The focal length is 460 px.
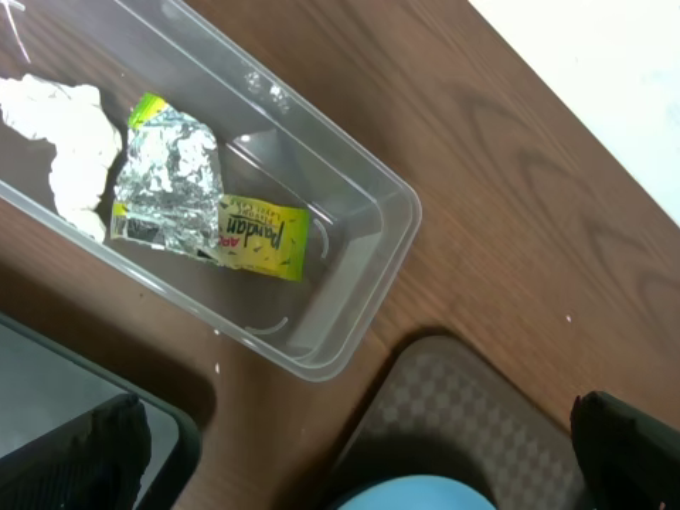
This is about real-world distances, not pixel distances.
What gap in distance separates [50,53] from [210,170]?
0.440 ft

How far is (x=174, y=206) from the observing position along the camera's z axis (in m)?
0.30

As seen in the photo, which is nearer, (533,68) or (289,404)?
(289,404)

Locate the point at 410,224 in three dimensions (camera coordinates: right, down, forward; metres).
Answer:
(0.043, -0.019, 0.282)

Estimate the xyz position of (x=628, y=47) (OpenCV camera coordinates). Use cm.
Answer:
(27.2, -19.6, 41.9)

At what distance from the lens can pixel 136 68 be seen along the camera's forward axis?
1.048ft

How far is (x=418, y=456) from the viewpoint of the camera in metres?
0.36

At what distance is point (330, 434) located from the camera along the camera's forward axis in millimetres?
341

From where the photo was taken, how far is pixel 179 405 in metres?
0.31

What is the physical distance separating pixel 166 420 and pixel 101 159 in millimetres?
168

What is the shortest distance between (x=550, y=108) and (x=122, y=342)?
470 mm

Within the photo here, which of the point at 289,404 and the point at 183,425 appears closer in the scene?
the point at 183,425

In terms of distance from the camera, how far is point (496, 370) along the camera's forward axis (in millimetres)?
409

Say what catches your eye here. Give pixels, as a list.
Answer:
- clear tub (354,269)

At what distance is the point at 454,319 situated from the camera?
1.312 ft

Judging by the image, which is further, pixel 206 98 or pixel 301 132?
pixel 206 98

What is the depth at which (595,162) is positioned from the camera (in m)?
0.51

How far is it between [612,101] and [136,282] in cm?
48.5
